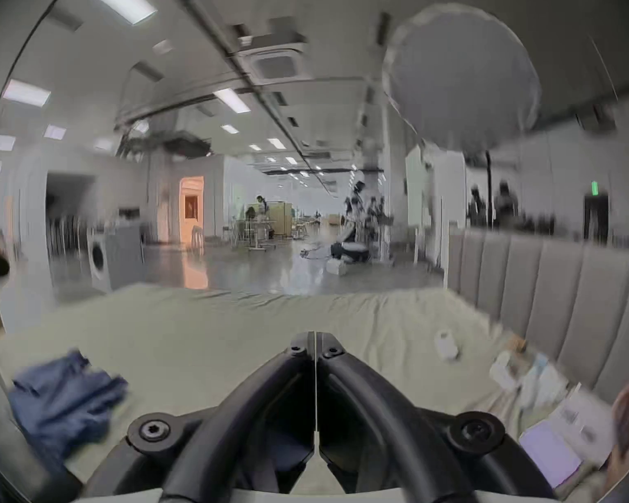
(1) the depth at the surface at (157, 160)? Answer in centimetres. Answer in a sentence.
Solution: The camera is separated from the surface at (157, 160) by 626.6 cm.
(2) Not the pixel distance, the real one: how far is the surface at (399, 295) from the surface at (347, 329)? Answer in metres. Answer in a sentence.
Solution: In the real scene, the surface at (399, 295) and the surface at (347, 329) are separated by 0.392 m, point to point.
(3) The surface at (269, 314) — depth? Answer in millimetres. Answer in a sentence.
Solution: The z-distance from the camera to the surface at (269, 314) is 976 mm.
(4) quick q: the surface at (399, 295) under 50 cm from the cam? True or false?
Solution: false
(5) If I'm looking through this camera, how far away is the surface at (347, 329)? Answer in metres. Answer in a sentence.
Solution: The surface at (347, 329) sits 0.789 m from the camera.
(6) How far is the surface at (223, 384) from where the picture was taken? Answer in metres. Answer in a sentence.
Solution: From the viewpoint of this photo, the surface at (223, 384) is 0.519 m away.
